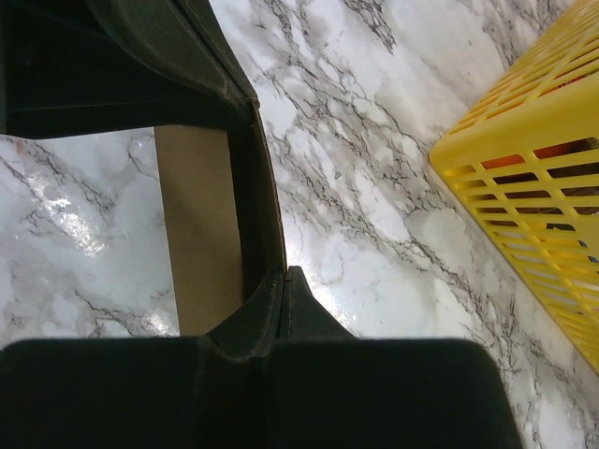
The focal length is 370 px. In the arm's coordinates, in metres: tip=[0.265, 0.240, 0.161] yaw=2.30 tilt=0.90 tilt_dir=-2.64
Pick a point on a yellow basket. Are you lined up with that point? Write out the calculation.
Yellow basket: pixel (518, 159)
Spot straight below the gripper: (244, 252)
Gap right in the image ≈ 0.160 m
Gap up in the image ≈ 0.060 m
Image right, in the arm's axes = (cos(yaw), sin(yaw)) = (cos(2.30), sin(2.30)) = (-0.666, 0.746)
Image up, in the arm's axes = (-sin(yaw), cos(yaw)) = (-0.746, -0.666)
Move = gap right × image right + gap up × image up = 0.160 × (-0.666, 0.746) + 0.060 × (-0.746, -0.666) = (-0.151, 0.079) m
New position = tip + move = (0.265, 0.240) + (-0.151, 0.079) = (0.114, 0.319) m
Length of the move = √((-0.151)² + 0.079²) = 0.170 m
Lined up (within 0.02 m)? 0.170 ≥ 0.02, so no
